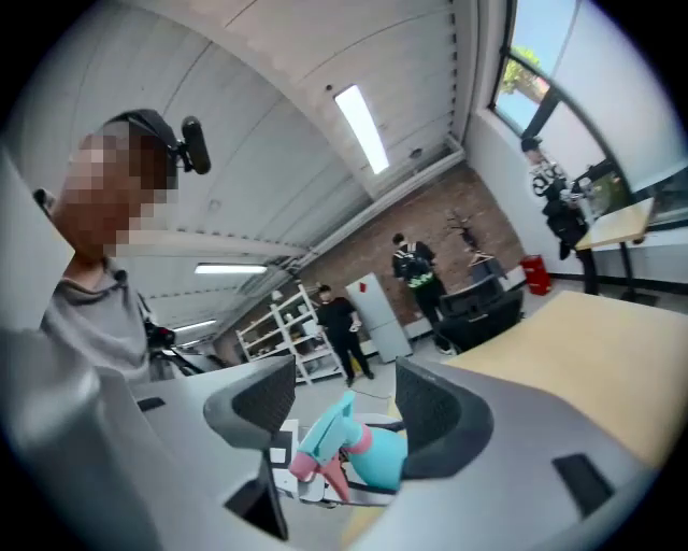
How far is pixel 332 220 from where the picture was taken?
3242mm

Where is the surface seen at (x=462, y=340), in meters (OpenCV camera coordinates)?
(0.715, 0.362, 0.808)

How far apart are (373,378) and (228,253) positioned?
3.23m

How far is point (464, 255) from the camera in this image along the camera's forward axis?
2482 mm

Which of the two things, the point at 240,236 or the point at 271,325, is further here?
the point at 271,325

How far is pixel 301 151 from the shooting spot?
1.50 m

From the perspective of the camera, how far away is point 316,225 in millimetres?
3147

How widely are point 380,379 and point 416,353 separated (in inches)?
28.65

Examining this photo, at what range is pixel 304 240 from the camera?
3.50 metres

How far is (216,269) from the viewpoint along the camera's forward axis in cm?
203.3

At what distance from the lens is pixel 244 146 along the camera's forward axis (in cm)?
114.4

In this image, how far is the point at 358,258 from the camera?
10.939ft

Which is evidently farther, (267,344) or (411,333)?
(267,344)

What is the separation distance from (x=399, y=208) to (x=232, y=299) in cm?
495.4

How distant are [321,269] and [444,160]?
10.522 feet

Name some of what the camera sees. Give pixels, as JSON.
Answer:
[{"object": "bottle", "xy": [376, 453]}]

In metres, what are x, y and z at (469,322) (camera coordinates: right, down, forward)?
(0.641, 0.216, 0.691)
